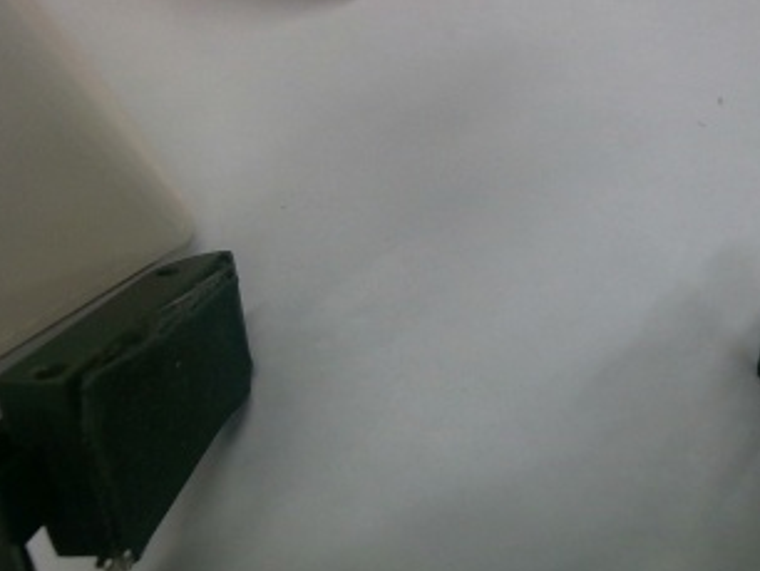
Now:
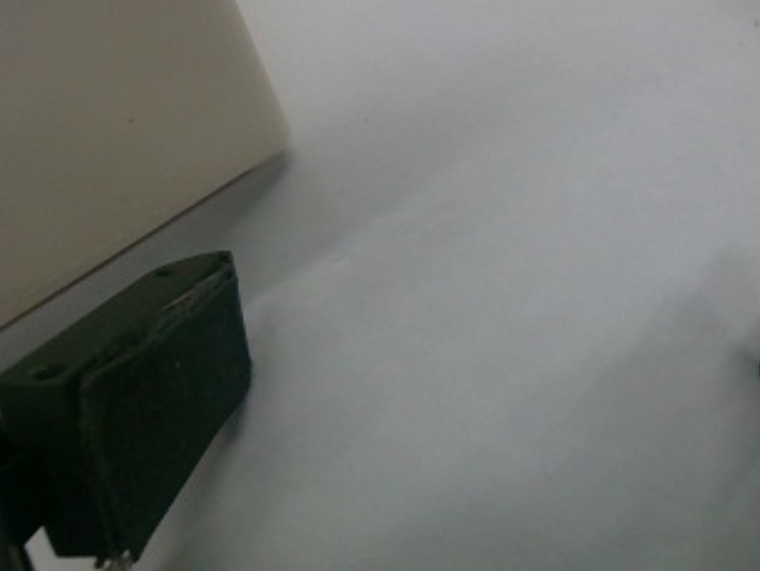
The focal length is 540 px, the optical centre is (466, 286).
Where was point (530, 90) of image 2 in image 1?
[466, 173]
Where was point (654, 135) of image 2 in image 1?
[598, 227]
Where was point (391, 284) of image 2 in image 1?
[294, 401]
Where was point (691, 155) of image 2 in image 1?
[637, 251]
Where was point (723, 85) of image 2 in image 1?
[678, 169]
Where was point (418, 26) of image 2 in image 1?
[352, 96]
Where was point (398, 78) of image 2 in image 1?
[324, 157]
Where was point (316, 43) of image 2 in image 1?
[240, 115]
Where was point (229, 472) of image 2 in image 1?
moved
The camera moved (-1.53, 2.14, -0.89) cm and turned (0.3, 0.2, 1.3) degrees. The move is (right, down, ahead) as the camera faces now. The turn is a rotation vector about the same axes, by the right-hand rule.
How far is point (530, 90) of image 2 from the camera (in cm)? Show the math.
In image 1: (466, 173)
Lens distortion: small
Without the rotation = (466, 173) rotated by (-0.3, -0.2, -1.3) degrees = (462, 176)
Shift in y = 176 - 90 = 86 px
Pixels from centre = 176 - 286 = -110 px
Depth = (focal length · move down - pixels from centre · move ahead) / shift = (540 · 2.14 - (-110) · (-0.89)) / 86 = (1155.6 - 97.9) / 86 = 1057.7 / 86 = 12.3 cm
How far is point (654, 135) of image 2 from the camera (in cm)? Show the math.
In image 1: (598, 227)
Lens distortion: small
Without the rotation = (598, 227) rotated by (-0.3, -0.2, -1.3) degrees = (595, 227)
Shift in y = 227 - 135 = 92 px
Pixels from centre = 227 - 286 = -59 px
Depth = (focal length · move down - pixels from centre · move ahead) / shift = (540 · 2.14 - (-59) · (-0.89)) / 92 = (1155.6 - 52.51) / 92 = 1103.09 / 92 = 12.0 cm
